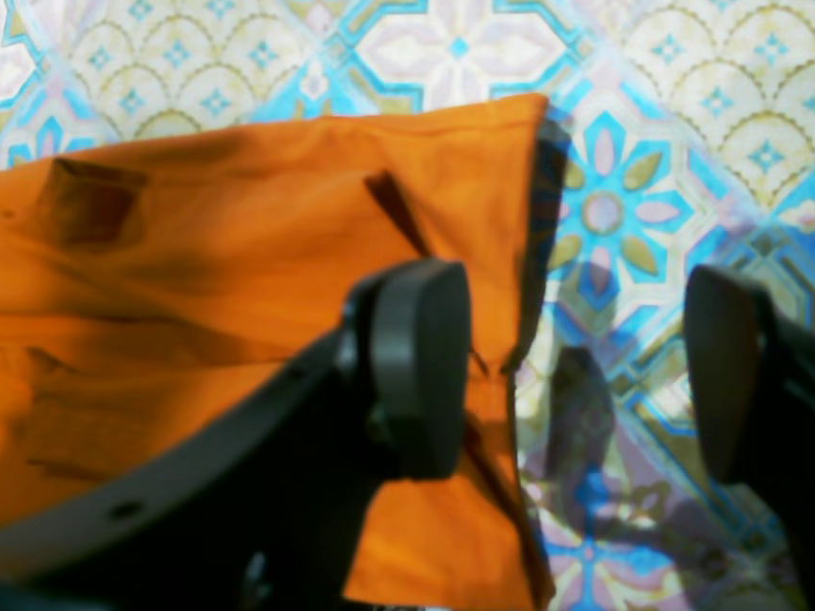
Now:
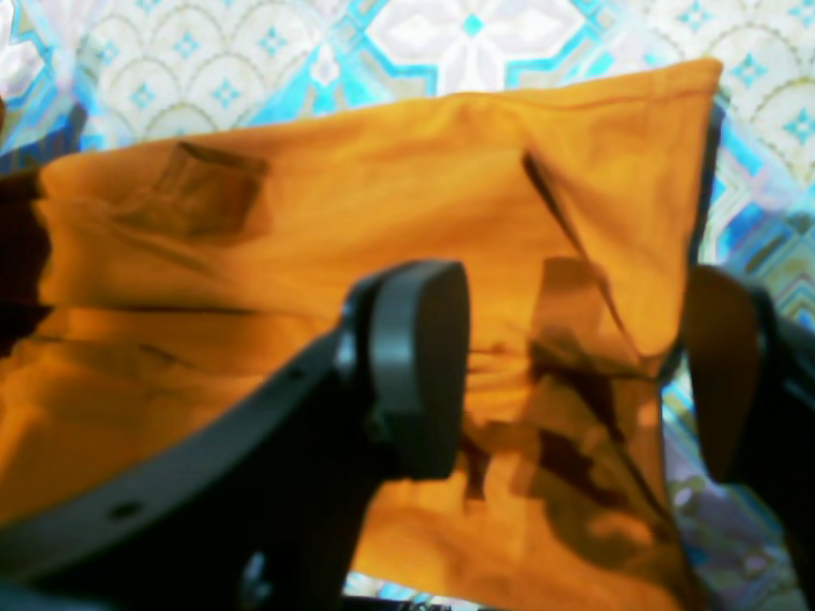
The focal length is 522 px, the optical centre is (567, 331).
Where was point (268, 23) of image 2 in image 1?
[259, 36]
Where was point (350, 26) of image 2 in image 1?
[340, 43]
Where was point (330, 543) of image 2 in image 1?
on the gripper
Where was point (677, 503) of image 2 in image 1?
[646, 505]
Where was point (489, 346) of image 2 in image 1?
hidden
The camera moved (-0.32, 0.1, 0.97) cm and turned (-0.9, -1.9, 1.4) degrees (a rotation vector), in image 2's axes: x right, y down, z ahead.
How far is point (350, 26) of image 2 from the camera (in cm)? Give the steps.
Same point in image 1: (340, 43)
Lens distortion: small
With the camera's turn undone = (340, 43) rotated by (0.9, 1.9, -1.4) degrees = (351, 42)
Disparity in y = 42 - 26 = 16 px
Pixels from centre = 42 - 331 = -289 px
Depth = (focal length * move down - pixels from centre * move ahead) / disparity = (522 * 0.1 - (-289) * 0.97) / 16 = (52.2 - (-280.33)) / 16 = 332.53 / 16 = 20.8 cm
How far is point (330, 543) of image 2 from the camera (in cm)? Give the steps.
Same point in image 1: it moves with the camera, so can't triangulate
Estimated depth: about 7.8 cm
